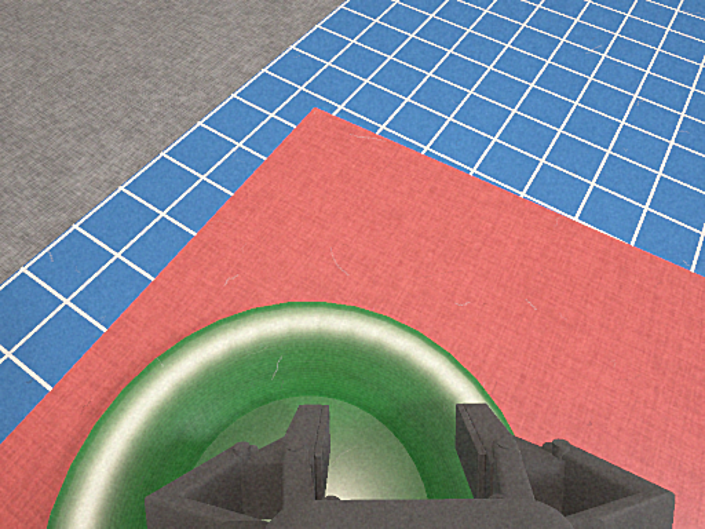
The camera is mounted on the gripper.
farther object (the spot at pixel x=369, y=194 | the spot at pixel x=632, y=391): spot at pixel x=369, y=194
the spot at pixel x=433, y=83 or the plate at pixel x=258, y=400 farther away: spot at pixel x=433, y=83
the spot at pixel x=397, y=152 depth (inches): 10.0
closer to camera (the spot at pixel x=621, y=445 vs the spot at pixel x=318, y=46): spot at pixel x=621, y=445
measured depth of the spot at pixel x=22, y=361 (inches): 7.4
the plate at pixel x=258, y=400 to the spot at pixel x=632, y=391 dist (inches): 6.1
